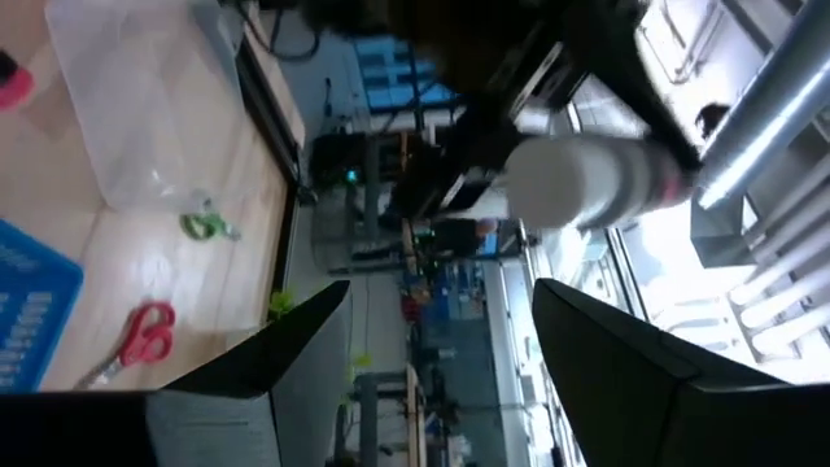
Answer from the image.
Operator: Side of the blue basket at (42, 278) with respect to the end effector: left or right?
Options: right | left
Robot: left
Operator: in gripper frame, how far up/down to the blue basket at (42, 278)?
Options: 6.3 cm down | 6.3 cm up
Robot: 6.3 cm down
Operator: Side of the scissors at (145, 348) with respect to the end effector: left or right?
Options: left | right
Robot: left
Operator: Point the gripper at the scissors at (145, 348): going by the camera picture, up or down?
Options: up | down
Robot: down
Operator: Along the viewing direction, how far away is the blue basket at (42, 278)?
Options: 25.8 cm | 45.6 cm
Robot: 25.8 cm
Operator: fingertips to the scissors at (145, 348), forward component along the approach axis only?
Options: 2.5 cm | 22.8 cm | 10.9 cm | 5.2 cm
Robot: 22.8 cm
